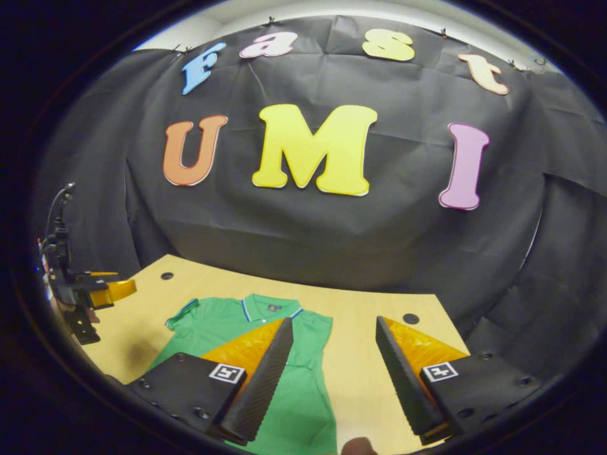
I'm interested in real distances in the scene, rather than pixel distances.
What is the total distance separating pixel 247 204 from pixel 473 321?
3.560 feet

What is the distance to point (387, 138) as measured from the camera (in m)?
0.496

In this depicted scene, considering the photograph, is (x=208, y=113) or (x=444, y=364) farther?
(x=208, y=113)

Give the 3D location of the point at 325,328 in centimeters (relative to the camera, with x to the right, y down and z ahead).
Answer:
(5.1, 30.3, 47.1)

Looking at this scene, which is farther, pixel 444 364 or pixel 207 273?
pixel 207 273

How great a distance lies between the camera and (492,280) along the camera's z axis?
49.2 centimetres

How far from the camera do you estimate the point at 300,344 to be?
411 mm

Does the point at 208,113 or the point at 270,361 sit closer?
the point at 270,361

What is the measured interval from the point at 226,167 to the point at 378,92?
0.567 meters

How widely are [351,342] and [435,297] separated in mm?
400

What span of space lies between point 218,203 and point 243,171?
0.158 metres

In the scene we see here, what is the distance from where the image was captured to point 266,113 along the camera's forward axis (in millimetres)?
559

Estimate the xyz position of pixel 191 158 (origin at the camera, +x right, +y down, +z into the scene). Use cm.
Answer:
(-43.3, -29.3, 64.0)

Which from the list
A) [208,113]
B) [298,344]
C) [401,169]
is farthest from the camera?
[208,113]

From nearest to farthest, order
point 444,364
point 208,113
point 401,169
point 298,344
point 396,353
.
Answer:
1. point 444,364
2. point 396,353
3. point 298,344
4. point 401,169
5. point 208,113

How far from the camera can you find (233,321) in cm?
47.2

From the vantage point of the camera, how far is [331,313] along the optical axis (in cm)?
54.0

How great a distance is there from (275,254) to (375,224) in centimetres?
34.6

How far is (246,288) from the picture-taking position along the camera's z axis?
64.6 cm

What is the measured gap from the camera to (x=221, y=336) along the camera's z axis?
1.344 feet

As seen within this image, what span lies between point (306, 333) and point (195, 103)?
0.978m

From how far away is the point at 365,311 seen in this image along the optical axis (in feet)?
1.784

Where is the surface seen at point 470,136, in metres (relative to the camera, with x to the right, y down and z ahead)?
(0.495, -0.332, 0.401)
